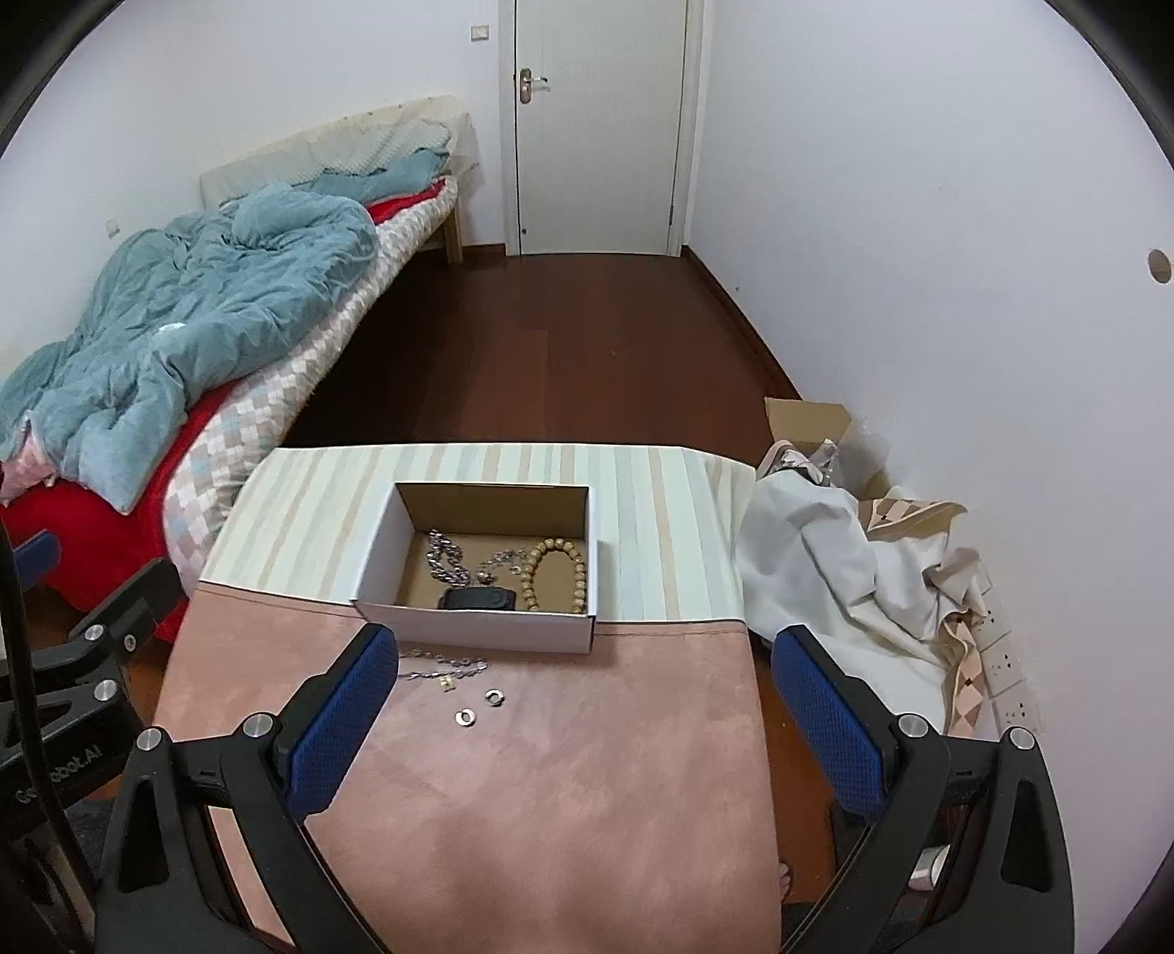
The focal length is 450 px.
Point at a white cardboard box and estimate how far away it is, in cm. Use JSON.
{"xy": [486, 518], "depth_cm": 40.7}
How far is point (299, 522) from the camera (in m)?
0.43
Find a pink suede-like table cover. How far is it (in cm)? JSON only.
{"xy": [601, 813], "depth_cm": 26.8}
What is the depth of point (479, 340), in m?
1.52
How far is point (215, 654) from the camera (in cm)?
31.6
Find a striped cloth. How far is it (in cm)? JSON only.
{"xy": [670, 508], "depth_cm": 45.7}
